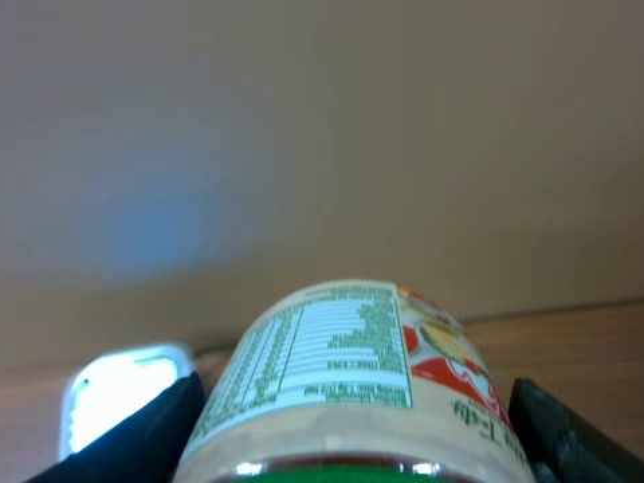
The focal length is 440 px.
The surface at 342,129 is how far from the surface at 43,420? A rough figure will do.

~39 cm.

If I drew a straight line from the surface at 3,329 to the surface at 493,349, how long would it be? A rough figure will do.

~43 cm.

Please identify which of the surface at 129,43 and the surface at 125,157 is nearest the camera.

The surface at 129,43.

